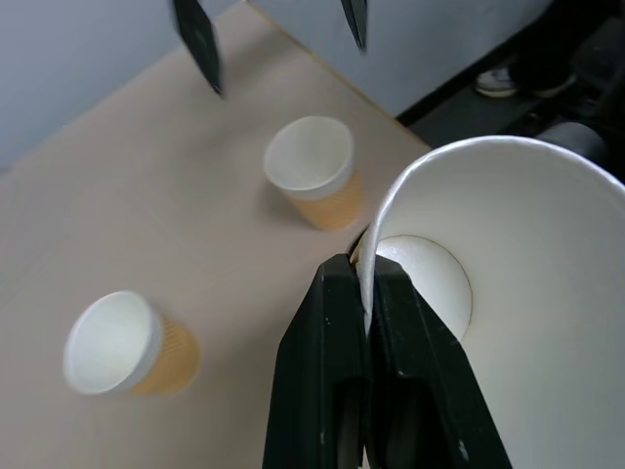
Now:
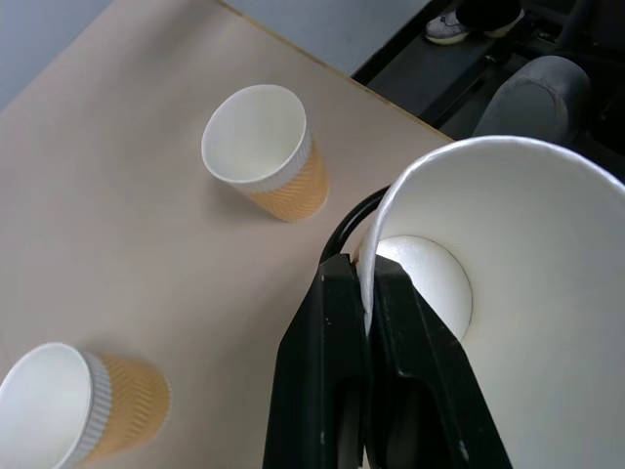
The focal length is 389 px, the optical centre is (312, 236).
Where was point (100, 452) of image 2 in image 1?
[144, 387]
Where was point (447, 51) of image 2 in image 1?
[495, 104]
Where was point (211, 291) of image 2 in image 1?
[249, 279]
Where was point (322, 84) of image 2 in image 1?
[370, 121]
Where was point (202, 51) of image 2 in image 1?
[272, 79]
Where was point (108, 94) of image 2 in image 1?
[188, 104]
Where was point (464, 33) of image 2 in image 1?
[513, 89]
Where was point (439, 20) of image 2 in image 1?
[491, 74]
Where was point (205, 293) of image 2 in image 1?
[244, 280]
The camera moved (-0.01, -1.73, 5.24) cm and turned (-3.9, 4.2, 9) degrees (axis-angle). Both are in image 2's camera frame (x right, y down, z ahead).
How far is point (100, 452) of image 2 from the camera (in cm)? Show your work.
Same point in image 1: (144, 387)
Lens distortion: small
Without the rotation = (144, 387) rotated by (3.9, -4.2, -9) degrees = (138, 388)
Disparity in y = 388 - 452 = -64 px
Pixels from centre = 388 - 236 = 152 px
Depth = (focal length · move down - pixels from centre · move ahead) / disparity = (389 · (-1.73) - 152 · 5.24) / (-64) = (-672.97 - 796.48) / (-64) = -1469.45 / (-64) = 23.0 cm
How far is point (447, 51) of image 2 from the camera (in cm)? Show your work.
Same point in image 1: (495, 104)
Lens distortion: small
Without the rotation = (495, 104) rotated by (3.9, -4.2, -9) degrees = (441, 53)
Disparity in x = 441 - 447 = -6 px, too small to triangulate
Estimated depth ≈ 101.8 cm
